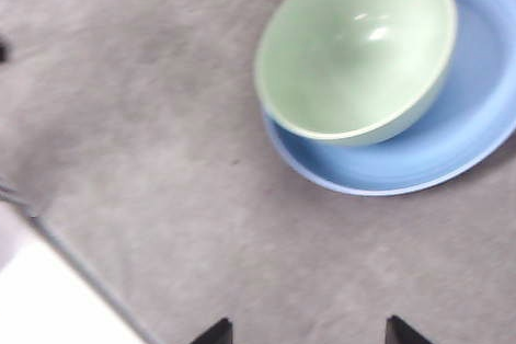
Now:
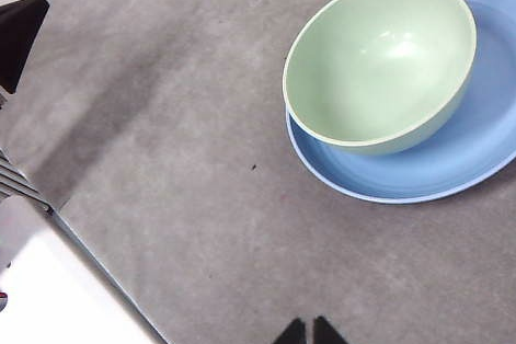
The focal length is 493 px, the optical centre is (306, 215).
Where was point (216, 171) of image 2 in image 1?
[197, 169]
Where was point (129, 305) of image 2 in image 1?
[117, 312]
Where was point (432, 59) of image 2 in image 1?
[413, 40]
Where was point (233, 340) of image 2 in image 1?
hidden
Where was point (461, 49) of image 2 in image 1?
[443, 29]
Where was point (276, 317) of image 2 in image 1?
[268, 316]
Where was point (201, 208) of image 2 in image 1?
[184, 208]
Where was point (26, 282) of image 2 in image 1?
[15, 290]
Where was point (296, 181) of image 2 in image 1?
[280, 175]
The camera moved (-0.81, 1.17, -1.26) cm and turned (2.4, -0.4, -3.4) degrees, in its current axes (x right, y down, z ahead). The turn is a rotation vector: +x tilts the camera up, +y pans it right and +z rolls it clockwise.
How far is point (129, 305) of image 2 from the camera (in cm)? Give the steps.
Match in image 1: (117, 312)
Lens distortion: small
Without the rotation = (117, 312) rotated by (-2.4, 0.4, 3.4) degrees = (113, 322)
Parallax in y = 322 - 305 = 17 px
Pixels from centre = 322 - 215 = 107 px
Depth = (focal length * move down - pixels from centre * move ahead) / parallax = (493 * 1.17 - 107 * (-1.26)) / 17 = (576.81 - (-134.82)) / 17 = 711.63 / 17 = 41.9 cm
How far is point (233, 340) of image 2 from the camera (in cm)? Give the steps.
Match in image 1: hidden, so can't triangulate
Depth by eye ≈ 37.0 cm
